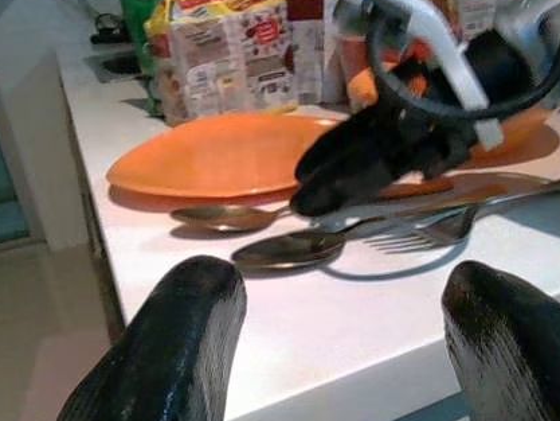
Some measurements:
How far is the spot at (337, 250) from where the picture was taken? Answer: Roughly 31.2 centimetres.
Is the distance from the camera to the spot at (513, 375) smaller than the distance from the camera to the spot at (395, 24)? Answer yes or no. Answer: Yes.
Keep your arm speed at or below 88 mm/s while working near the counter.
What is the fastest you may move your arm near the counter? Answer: You may move it at up to 88 mm/s.
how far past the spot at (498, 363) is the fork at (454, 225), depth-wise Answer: Roughly 25.4 centimetres.
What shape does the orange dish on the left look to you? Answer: Oval, with a curved rim
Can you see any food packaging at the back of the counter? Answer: Yes, there is
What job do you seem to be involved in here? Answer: Handling or sorting cutlery and dishes
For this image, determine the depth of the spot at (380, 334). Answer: Roughly 24.6 centimetres.
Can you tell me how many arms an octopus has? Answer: An octopus has eight arms.
